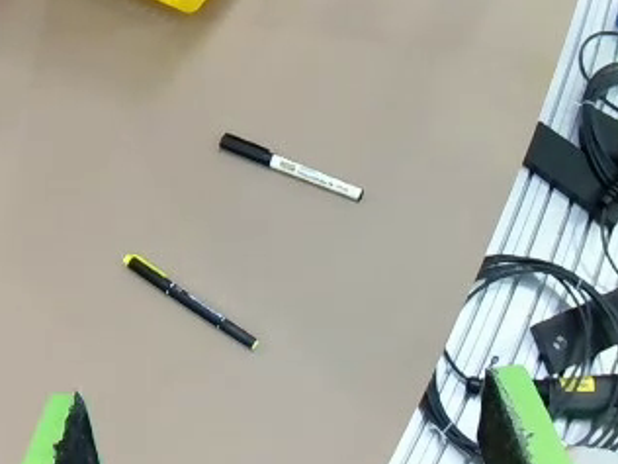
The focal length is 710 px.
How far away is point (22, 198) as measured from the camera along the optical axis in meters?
0.603

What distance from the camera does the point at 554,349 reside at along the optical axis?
0.739 meters

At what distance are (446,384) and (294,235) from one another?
247mm

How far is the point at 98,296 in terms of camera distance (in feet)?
1.900

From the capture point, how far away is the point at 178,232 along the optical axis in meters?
0.609

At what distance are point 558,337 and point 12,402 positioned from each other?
0.555 metres

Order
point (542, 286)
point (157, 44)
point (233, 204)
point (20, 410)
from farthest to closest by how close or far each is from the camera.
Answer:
point (542, 286), point (157, 44), point (233, 204), point (20, 410)

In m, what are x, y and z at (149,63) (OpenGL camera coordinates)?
(-0.155, 0.164, -0.668)

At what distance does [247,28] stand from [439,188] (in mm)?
250

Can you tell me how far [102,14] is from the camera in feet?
2.245

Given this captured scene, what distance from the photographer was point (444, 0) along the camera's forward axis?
0.733 m

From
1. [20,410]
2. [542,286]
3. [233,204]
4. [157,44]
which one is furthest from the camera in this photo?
[542,286]

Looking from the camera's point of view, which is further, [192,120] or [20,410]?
[192,120]

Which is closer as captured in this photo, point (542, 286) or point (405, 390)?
point (405, 390)

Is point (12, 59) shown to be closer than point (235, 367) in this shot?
No

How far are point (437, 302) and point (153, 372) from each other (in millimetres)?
247

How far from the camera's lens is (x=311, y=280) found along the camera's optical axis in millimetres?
604

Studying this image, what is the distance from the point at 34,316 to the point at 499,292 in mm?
487

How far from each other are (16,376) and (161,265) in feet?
0.512

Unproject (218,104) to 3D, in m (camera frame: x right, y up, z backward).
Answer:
(-0.085, 0.120, -0.658)

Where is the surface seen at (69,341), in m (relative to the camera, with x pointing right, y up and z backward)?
(-0.197, -0.093, -0.562)

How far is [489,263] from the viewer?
773mm

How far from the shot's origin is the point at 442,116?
2.222 ft
